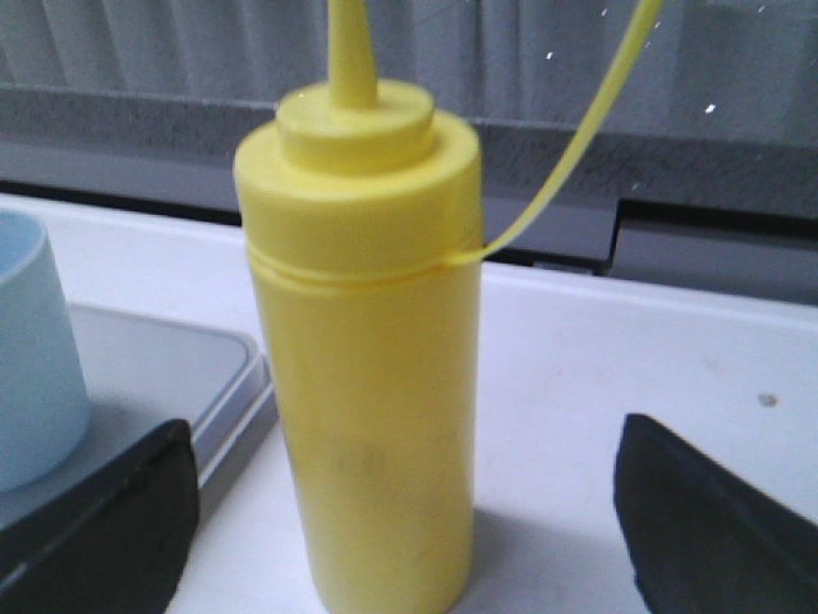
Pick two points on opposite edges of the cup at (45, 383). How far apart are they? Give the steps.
Real span ≈ 9.2 cm
Endpoints: (45, 228), (45, 472)
Apparent span = 472 − 228 = 244 px
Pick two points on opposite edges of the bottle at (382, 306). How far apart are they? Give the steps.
Real span ≈ 5.7 cm
Endpoints: (260, 311), (477, 303)
Apparent span = √((477 − 260)² + (311 − 303)²) = 217 px
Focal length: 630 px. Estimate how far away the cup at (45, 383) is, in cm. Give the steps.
Distance from the camera = focal length × real span ÷ apparent span = 630 × 9.2 ÷ 244 = 23.8 cm
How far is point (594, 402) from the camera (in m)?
0.313
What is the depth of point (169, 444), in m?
0.102
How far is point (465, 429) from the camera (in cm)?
19.1
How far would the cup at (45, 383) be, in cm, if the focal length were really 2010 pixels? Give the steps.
Distance from the camera = focal length × real span ÷ apparent span = 2010 × 9.2 ÷ 244 = 75.8 cm
